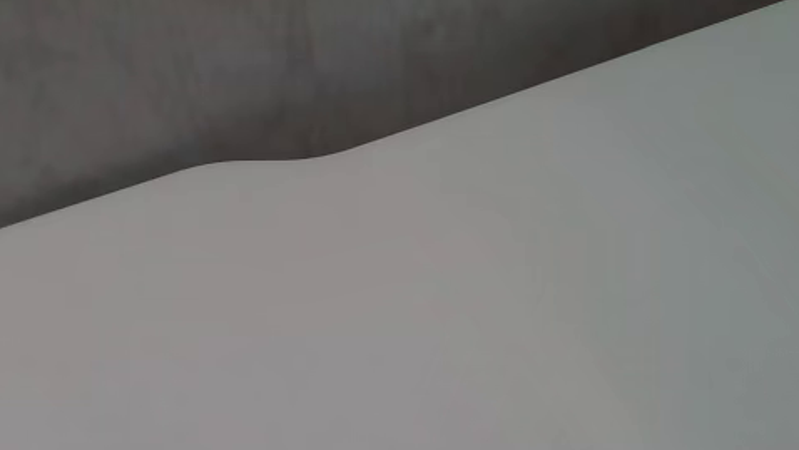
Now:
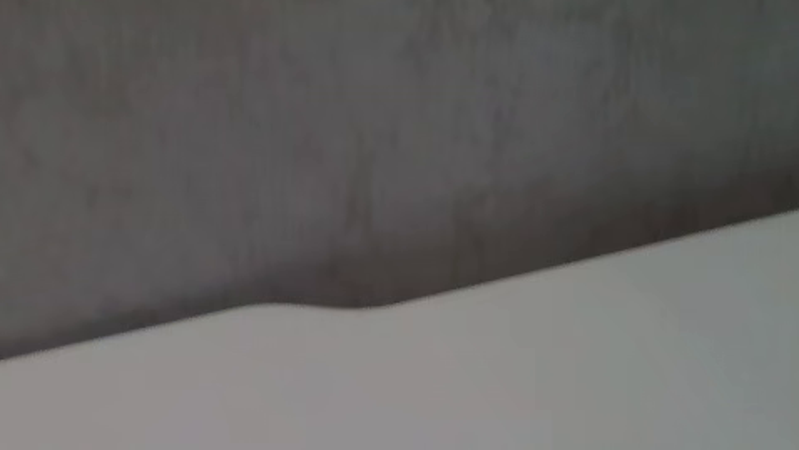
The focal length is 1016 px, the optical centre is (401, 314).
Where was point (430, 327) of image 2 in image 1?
[385, 168]
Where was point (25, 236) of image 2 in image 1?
out of view
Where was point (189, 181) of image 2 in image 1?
[110, 35]
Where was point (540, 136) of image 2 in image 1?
out of view
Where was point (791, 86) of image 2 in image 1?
out of view
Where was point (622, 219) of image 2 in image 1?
[582, 35]
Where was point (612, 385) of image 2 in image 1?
[578, 209]
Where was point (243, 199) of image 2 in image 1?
[171, 50]
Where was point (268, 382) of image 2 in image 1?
[220, 242]
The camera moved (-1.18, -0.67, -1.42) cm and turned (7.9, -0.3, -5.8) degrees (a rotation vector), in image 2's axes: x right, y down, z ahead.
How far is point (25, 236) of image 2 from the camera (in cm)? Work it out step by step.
In image 1: out of view, so can't triangulate
Depth ~ 36.8 cm
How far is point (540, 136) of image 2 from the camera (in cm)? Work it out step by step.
In image 1: out of view, so can't triangulate
Depth ~ 42.0 cm
